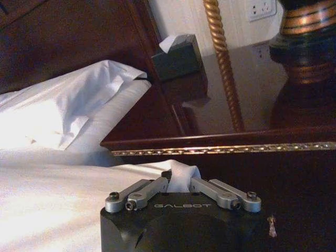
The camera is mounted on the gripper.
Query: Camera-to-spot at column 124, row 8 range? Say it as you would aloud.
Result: seventy-one centimetres
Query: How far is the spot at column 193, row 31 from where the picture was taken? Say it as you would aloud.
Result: eighty-four centimetres
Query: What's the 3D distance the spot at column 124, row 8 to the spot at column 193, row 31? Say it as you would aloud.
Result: twenty-nine centimetres
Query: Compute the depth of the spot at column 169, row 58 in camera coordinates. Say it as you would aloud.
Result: sixty-five centimetres
